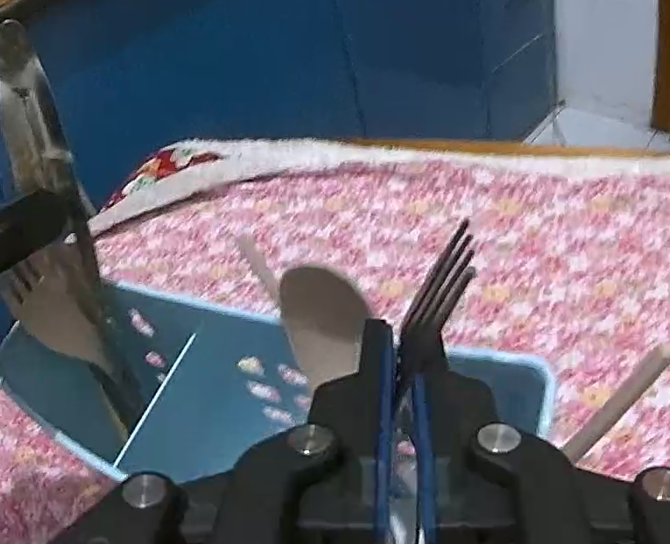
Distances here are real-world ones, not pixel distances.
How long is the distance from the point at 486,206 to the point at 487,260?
4.5 cm

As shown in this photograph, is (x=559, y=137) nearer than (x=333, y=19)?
No

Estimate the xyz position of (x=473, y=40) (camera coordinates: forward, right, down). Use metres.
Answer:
(1.031, 0.287, -0.484)

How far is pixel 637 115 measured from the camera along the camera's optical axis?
128.9cm

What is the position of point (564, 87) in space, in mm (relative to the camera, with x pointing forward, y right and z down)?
(1393, 663, -528)

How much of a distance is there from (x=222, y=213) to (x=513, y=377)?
1.036 feet

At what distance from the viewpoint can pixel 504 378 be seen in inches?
5.52

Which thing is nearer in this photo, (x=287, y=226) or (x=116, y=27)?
(x=287, y=226)

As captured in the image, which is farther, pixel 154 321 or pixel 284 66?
pixel 284 66

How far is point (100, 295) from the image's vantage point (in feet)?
0.656

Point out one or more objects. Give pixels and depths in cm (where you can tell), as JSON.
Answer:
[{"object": "spoon", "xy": [320, 318], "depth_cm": 14.4}, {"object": "chopstick", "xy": [621, 400]}, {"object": "blue utensil holder", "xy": [185, 379], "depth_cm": 19.2}, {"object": "fork", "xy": [439, 292], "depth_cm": 12.4}, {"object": "pink floral cloth", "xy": [657, 256], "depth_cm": 27.2}]

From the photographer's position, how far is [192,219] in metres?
0.418

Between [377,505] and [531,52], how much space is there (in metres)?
1.370

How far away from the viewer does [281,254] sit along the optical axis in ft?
1.178

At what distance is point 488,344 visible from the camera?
0.875 ft

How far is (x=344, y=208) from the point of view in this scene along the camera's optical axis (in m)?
0.370

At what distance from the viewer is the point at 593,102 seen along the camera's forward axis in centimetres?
136.6

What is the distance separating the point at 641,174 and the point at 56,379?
0.355 meters
